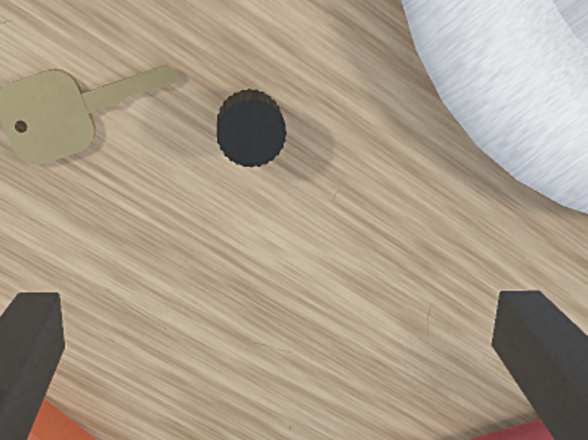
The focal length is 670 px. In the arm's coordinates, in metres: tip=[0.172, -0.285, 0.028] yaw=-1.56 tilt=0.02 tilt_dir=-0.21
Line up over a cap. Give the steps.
Cap: at (250, 129)
Spot straight below the gripper: (257, 174)
Gap right in the picture ~ -0.003 m
Gap up in the picture ~ 0.020 m
Picture right, in the arm's axes = (cos(yaw), sin(yaw)) = (cos(-1.56), sin(-1.56)) = (0.011, -1.000)
Picture up, in the arm's axes = (-sin(yaw), cos(yaw)) = (1.000, 0.011)
Move = gap right * picture right + gap up * picture up = -0.003 * (0.011, -1.000) + 0.020 * (1.000, 0.011) = (0.020, 0.003) m
Target = tip + move = (0.172, -0.285) + (0.020, 0.003) = (0.192, -0.282) m
Length of the move = sqrt(0.020**2 + 0.003**2) = 0.02022 m
Lined up already (within 0.02 m)? 0.02022 >= 0.02, so no
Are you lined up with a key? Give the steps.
Key: at (64, 110)
Spot straight below the gripper: (257, 174)
Gap right in the picture ~ -0.061 m
Gap up in the picture ~ 0.023 m
Picture right, in the arm's axes = (cos(yaw), sin(yaw)) = (cos(-1.56), sin(-1.56)) = (0.011, -1.000)
Picture up, in the arm's axes = (-sin(yaw), cos(yaw)) = (1.000, 0.011)
Move = gap right * picture right + gap up * picture up = -0.061 * (0.011, -1.000) + 0.023 * (1.000, 0.011) = (0.022, 0.061) m
Target = tip + move = (0.172, -0.285) + (0.022, 0.061) = (0.194, -0.224) m
Length of the move = sqrt(0.022**2 + 0.061**2) = 0.065 m
Lined up (within 0.02 m)? 0.065 >= 0.02, so no
